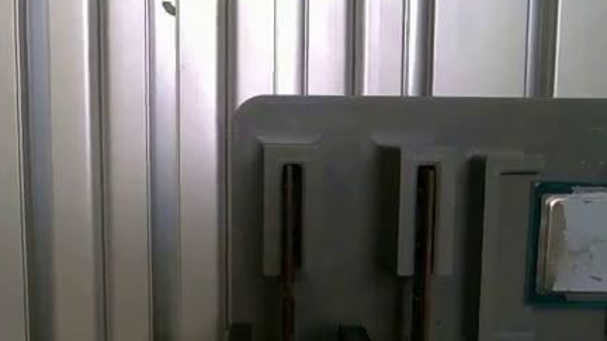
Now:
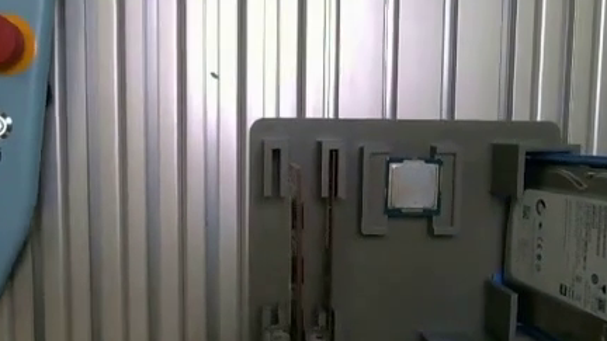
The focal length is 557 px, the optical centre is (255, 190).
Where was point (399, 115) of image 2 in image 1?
[551, 92]
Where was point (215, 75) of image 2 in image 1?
[171, 5]
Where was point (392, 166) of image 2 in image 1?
[549, 201]
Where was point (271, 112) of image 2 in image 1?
[285, 85]
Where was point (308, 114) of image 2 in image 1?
[362, 88]
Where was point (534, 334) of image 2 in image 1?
out of view
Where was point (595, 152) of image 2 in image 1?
out of view
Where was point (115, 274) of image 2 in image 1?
out of view
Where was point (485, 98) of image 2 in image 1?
out of view
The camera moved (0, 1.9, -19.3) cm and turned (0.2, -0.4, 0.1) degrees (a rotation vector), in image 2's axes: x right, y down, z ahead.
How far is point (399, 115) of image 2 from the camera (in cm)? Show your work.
Same point in image 1: (551, 92)
Lens distortion: small
Without the rotation = (551, 92) rotated by (-0.2, 0.4, -0.1) degrees = (556, 93)
Disparity in x = 556 − 399 = 157 px
Pixels from centre = 556 − 255 = 301 px
Depth = (focal length × move right − pixels from centre × move ahead) / disparity = (557 × 0 − 301 × (-19.3)) / 157 = (0 − (-5809.3)) / 157 = 5809.3 / 157 = 37.0 cm
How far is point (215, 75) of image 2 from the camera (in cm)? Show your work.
Same point in image 1: (171, 5)
Lens distortion: small
Without the rotation = (171, 5) rotated by (-0.2, 0.4, -0.1) degrees = (175, 7)
Disparity in y = 7 − 75 = -68 px
Pixels from centre = 7 − 190 = -183 px
Depth = (focal length × move down − pixels from centre × move ahead) / disparity = (557 × 1.9 − (-183) × (-19.3)) / (-68) = (1058.3 − 3531.9) / (-68) = -2473.6 / (-68) = 36.4 cm
